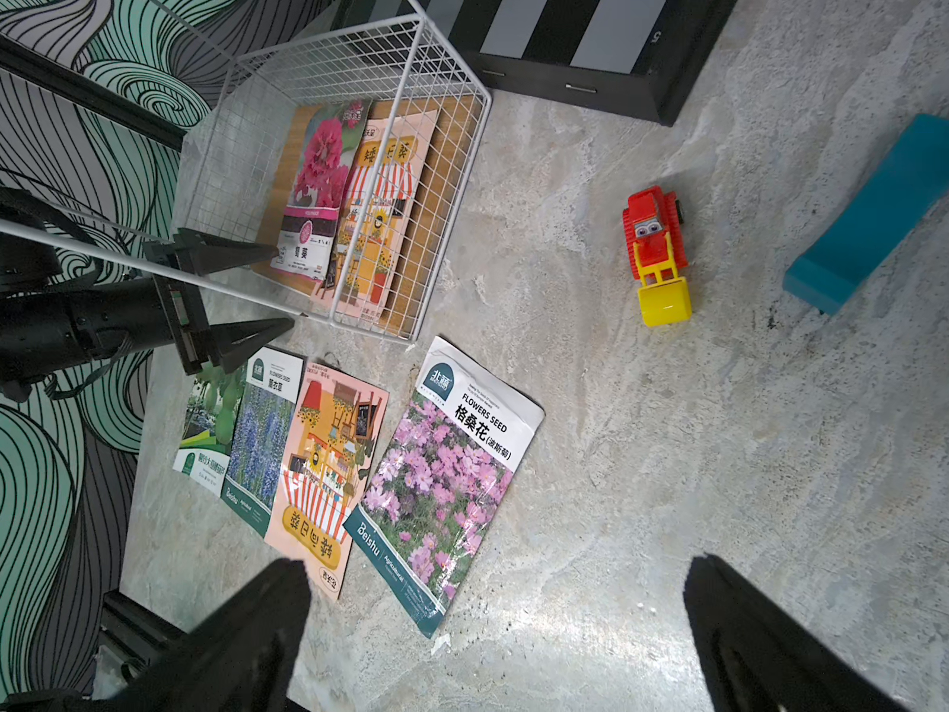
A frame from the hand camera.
<question>I need to center on the teal block at pixel column 935, row 149. Shift left or right?</question>
<answer>right</answer>
<question>What's the vertical misalignment between the gripper heading and the toy car at pixel column 654, row 241, seen in the wrist cam?</question>
<answer>up 0.042 m</answer>
<question>If the end effector travels 0.2 m straight along where it's pointed, does it stop short of the teal block at pixel column 935, row 149?</question>
<answer>no</answer>
<question>Is the toy car at pixel column 654, row 241 right of the gripper or left of it?</question>
<answer>right</answer>
<question>If the gripper moves 0.09 m in the direction it points, is it still short of the toy car at pixel column 654, row 241, or not?</question>
<answer>yes</answer>
<question>In the gripper's frame, what's the up/down move from the current aim to the teal block at pixel column 935, row 149?</question>
<answer>up 0.085 m</answer>
